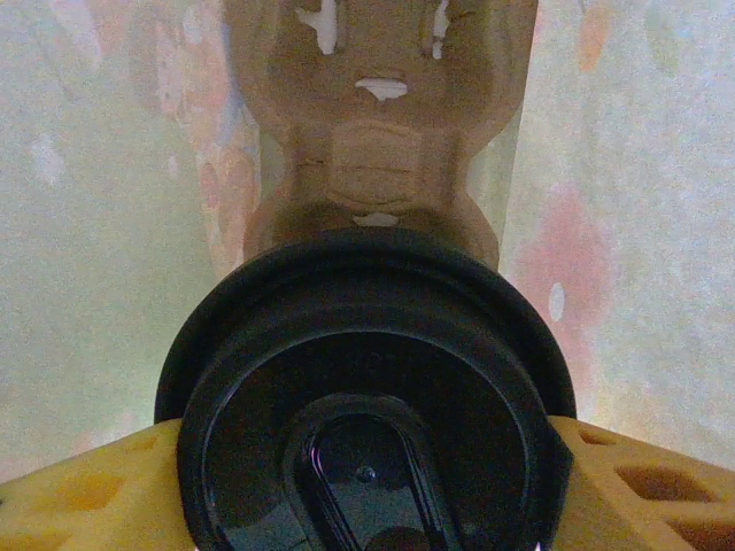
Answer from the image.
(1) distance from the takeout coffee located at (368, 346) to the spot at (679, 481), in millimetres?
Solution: 53 millimetres
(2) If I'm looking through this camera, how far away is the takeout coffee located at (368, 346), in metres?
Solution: 0.08 metres
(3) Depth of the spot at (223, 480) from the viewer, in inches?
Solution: 3 inches
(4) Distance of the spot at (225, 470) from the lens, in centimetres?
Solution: 8 centimetres
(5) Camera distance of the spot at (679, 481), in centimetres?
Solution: 7 centimetres
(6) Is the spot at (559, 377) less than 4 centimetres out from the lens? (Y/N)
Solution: N
